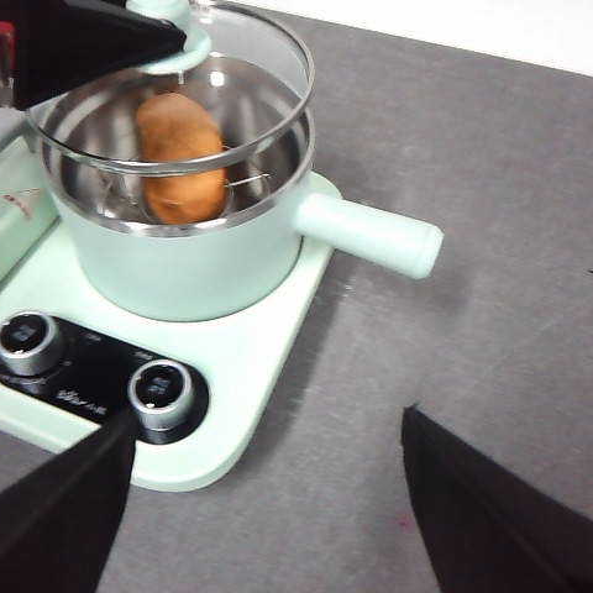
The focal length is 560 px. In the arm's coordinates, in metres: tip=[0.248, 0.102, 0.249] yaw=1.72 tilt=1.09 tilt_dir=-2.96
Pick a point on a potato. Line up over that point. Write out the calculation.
Potato: pixel (185, 195)
Where the gripper would land: below the picture
Offset right in the picture ≈ -0.051 m
Offset up in the picture ≈ 0.190 m
Picture right, in the arm's axes = (cos(yaw), sin(yaw)) = (cos(1.72), sin(1.72)) = (-0.149, 0.989)
Picture up, in the arm's axes = (-sin(yaw), cos(yaw)) = (-0.989, -0.149)
Move = offset right × picture right + offset up × picture up = -0.051 × (-0.149, 0.989) + 0.190 × (-0.989, -0.149) = (-0.180, -0.079) m
Target = tip + move = (0.248, 0.102) + (-0.180, -0.079) = (0.068, 0.023) m
Distance to move = √((-0.180)² + (-0.079)²) = 0.197 m
Lined up before moving (within 0.02 m)? 0.197 ≥ 0.02, so no
